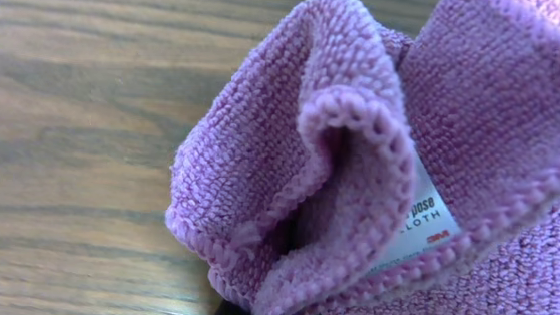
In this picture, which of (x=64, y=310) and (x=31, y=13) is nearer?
(x=64, y=310)

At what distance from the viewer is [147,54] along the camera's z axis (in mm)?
142

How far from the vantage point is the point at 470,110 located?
8.7 cm

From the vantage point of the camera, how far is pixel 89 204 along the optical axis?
0.132 meters

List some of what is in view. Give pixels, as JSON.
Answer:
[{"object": "cloth", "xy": [345, 166]}]

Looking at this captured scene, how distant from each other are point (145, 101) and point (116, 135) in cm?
1.9

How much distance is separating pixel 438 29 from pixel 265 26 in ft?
0.245

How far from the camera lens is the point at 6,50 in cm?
14.4

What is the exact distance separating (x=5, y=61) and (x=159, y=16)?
74 mm

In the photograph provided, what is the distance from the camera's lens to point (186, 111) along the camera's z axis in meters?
0.138

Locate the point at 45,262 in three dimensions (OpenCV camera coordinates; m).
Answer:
(-0.097, 0.043, 0.128)

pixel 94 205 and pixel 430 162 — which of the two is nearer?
pixel 430 162

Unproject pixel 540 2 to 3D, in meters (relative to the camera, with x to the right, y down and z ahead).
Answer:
(0.067, -0.040, 0.087)

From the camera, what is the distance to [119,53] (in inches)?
5.61

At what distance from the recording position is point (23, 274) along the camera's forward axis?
127mm

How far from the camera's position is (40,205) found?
0.433ft

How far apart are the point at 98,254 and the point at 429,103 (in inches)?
5.23

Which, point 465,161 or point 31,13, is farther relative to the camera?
point 31,13
